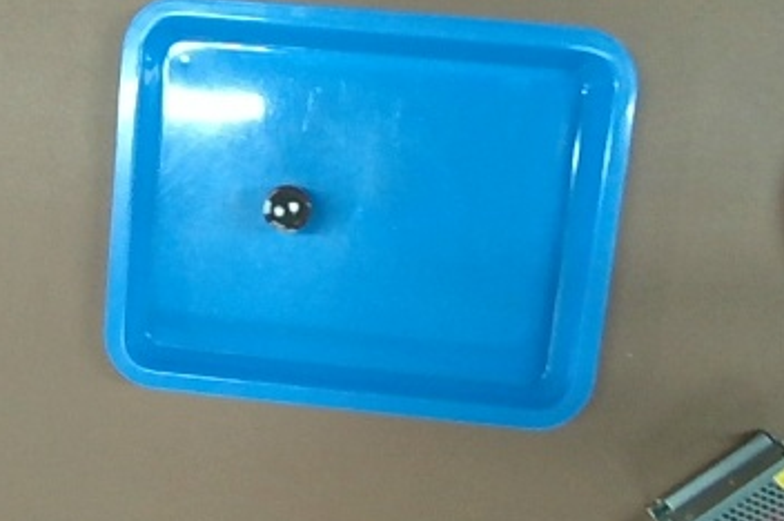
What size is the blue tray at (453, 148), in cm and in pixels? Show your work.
Physical size: about 33.5 cm
Opposite edges: (113, 181), (616, 235)
Size in the image = sqrt((616 - 113)^2 + (235 - 181)^2) = 506 px
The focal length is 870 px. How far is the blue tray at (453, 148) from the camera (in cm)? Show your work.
Distance = focal length * physical size / size in the image = 870 * 33.5 / 506 = 57.6 cm
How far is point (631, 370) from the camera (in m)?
0.60
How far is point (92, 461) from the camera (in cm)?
64.3
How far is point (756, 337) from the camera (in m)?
0.60
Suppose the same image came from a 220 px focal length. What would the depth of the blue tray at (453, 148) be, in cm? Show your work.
Distance = focal length * physical size / size in the image = 220 * 33.5 / 506 = 14.6 cm
